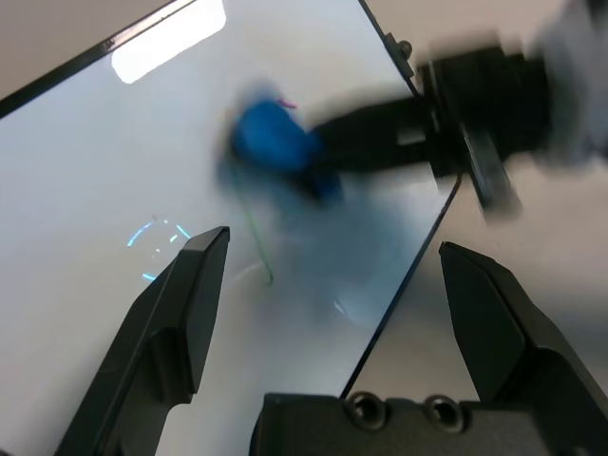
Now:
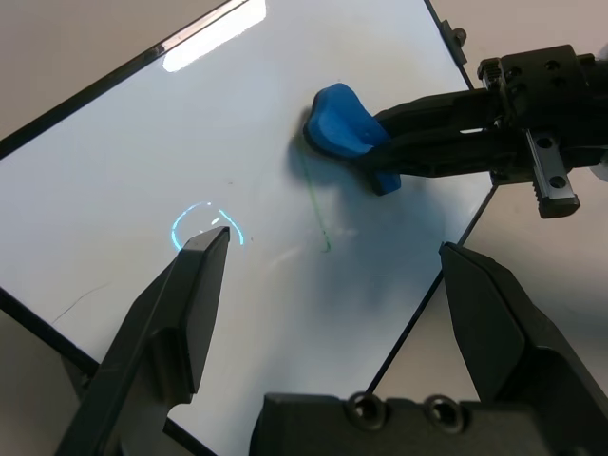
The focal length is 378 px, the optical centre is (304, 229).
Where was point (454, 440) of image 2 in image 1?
on the gripper
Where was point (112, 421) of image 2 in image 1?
on the gripper
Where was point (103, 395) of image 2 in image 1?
on the gripper
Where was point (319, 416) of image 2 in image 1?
on the gripper
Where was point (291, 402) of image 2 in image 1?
on the gripper
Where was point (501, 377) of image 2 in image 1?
on the gripper
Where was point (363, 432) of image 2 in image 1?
on the gripper
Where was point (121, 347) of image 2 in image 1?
on the gripper
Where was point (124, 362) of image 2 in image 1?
on the gripper
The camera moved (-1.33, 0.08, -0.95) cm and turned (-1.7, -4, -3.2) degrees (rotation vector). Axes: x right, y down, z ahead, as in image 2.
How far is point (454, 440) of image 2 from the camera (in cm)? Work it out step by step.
Same point in image 1: it moves with the camera, so can't triangulate
Estimated depth ≈ 5.7 cm
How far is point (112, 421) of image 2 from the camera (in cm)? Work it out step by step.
Same point in image 1: it moves with the camera, so can't triangulate
Estimated depth ≈ 6.0 cm
